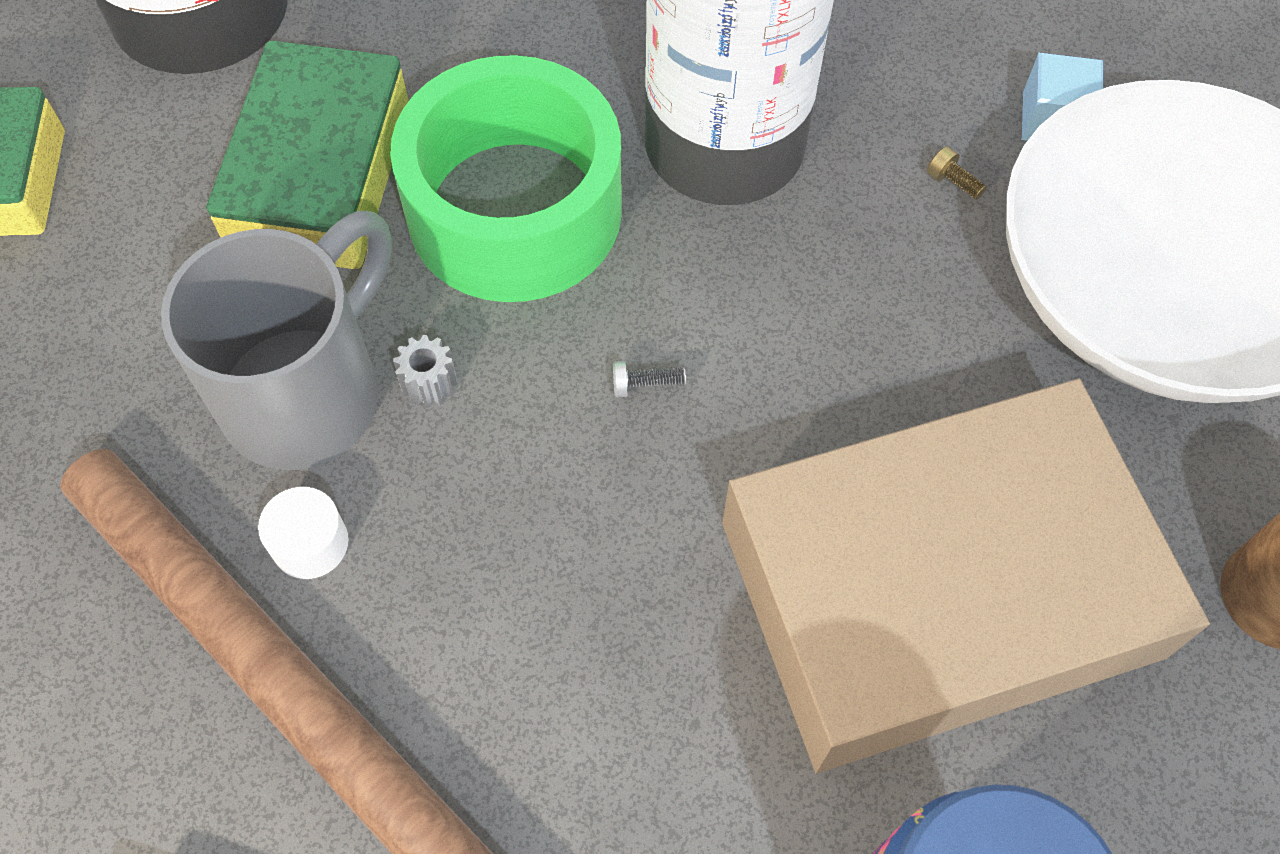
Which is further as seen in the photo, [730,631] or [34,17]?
[34,17]

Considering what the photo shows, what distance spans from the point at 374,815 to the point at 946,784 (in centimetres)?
20.8

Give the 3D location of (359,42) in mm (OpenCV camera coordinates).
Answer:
(-137, -188, 648)

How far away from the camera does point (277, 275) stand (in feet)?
1.743

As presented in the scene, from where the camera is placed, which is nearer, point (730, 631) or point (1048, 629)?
point (1048, 629)

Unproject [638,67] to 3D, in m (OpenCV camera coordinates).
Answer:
(-0.001, -0.175, 0.642)

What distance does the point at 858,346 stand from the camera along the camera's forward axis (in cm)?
57.3

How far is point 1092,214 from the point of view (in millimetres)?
599

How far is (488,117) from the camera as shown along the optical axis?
60.0 cm

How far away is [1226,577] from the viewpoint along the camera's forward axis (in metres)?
0.520

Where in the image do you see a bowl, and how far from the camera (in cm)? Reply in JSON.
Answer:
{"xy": [1157, 237], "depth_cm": 59.5}

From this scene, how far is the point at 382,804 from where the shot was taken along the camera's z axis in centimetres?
46.1

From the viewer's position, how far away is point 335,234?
20.34 inches

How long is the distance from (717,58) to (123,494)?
288 millimetres

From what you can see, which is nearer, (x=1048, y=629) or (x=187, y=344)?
(x=1048, y=629)

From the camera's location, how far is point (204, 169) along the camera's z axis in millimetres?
613

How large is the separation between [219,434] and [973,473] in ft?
1.006

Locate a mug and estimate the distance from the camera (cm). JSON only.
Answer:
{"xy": [270, 325], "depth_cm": 56.2}

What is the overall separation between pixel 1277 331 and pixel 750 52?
0.847 feet
